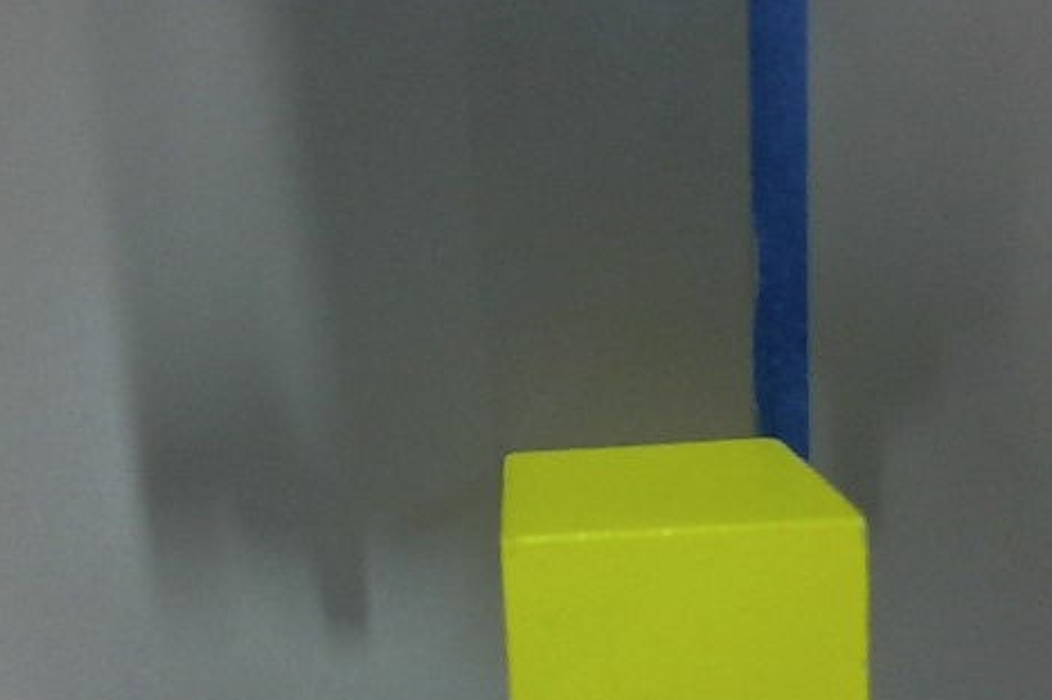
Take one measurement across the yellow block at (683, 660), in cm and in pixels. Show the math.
Physical span ≈ 5.0 cm
Edges: (507, 670), (869, 650)
Span in pixels = √((869 − 507)² + (670 − 650)²) = 363 px
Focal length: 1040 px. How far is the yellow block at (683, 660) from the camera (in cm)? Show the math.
Depth = focal length × physical span / span in pixels = 1040 × 5.0 / 363 = 14.3 cm
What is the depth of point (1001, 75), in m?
0.181
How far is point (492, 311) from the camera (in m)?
0.183
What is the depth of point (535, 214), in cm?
18.1
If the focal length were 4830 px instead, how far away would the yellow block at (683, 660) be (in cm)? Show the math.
Depth = focal length × physical span / span in pixels = 4830 × 5.0 / 363 = 66.5 cm
